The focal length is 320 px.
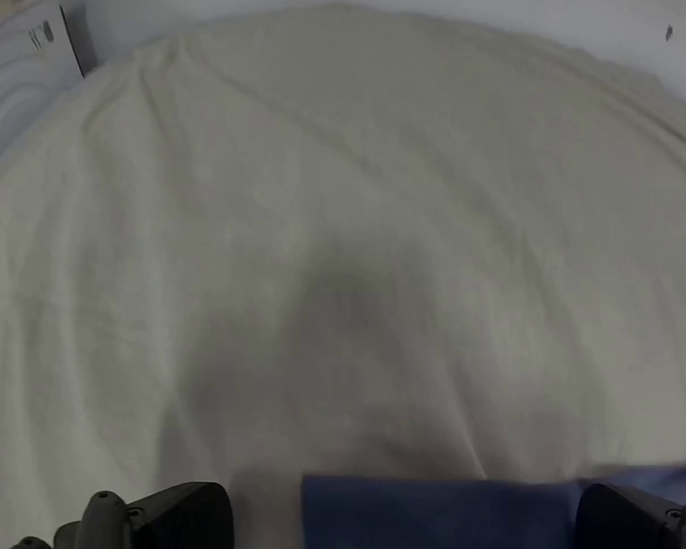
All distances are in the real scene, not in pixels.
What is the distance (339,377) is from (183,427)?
0.061 metres

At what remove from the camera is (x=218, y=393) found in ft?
0.349

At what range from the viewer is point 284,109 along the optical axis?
0.727ft

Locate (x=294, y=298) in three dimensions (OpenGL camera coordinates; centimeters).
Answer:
(-1.9, -0.9, -12.5)

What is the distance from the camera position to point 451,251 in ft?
0.441

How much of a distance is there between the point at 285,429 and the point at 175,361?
0.174 feet

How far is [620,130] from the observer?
0.223m

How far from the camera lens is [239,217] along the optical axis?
0.154 meters

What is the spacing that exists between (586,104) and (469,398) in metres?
0.351

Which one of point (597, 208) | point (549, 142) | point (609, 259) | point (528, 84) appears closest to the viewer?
point (609, 259)

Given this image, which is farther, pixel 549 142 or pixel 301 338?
pixel 549 142

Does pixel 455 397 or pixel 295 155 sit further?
pixel 295 155

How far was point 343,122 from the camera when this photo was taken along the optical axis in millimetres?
203

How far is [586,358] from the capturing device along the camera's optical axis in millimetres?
101

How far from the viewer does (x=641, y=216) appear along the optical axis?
15.0 centimetres

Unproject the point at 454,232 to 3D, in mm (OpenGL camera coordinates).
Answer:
(50, 20, -141)

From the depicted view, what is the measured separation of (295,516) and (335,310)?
0.241 feet

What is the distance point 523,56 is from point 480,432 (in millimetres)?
488

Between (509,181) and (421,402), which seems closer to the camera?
(421,402)

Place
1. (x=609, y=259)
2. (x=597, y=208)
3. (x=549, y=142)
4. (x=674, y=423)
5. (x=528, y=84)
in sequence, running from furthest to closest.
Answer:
(x=528, y=84)
(x=549, y=142)
(x=597, y=208)
(x=609, y=259)
(x=674, y=423)

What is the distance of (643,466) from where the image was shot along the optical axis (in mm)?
71

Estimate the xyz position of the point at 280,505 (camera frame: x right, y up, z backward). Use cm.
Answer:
(-2.3, -7.1, -8.3)

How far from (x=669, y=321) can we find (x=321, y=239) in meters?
0.182
